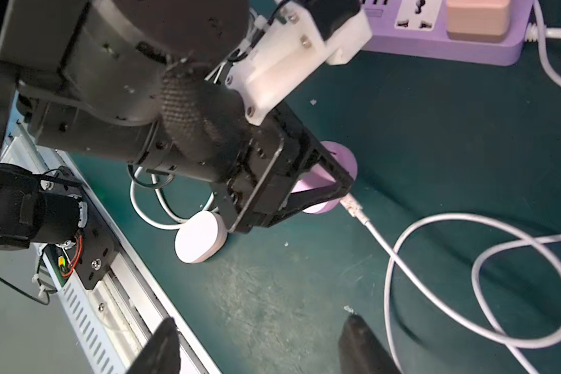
After giving the photo a quarter turn to the left, is the gripper below or above the purple power strip? Answer: Below.
If the gripper and the purple power strip were listed in the camera's left-to-right order, would the purple power strip come last? Answer: Yes.
